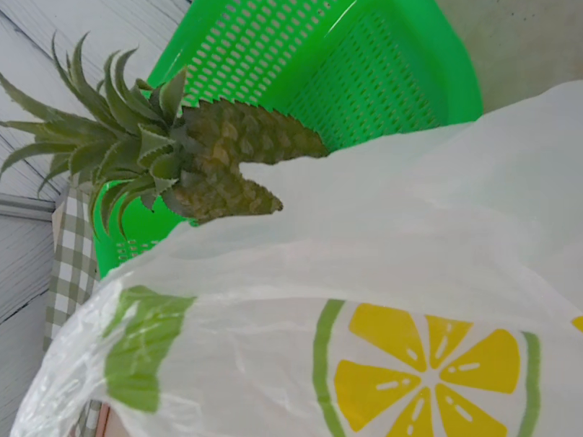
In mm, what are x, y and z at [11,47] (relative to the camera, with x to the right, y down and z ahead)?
(-313, -173, 602)

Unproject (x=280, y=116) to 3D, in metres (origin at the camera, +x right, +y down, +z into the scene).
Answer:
(-0.006, -0.062, 0.347)

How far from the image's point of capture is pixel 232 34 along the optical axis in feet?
1.343

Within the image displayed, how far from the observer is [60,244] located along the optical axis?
763 mm

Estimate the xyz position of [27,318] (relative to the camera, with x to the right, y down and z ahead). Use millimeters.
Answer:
(-431, 159, 815)

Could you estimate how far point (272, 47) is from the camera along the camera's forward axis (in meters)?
0.420

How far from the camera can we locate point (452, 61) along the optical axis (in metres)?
0.229

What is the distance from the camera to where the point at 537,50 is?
29.5 centimetres

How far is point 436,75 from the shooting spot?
237 millimetres

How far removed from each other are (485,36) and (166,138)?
8.26 inches

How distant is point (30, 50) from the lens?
1.990 ft

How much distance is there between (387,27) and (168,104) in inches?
7.06

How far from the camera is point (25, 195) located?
0.866m

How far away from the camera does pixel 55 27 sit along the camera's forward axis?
0.584 meters
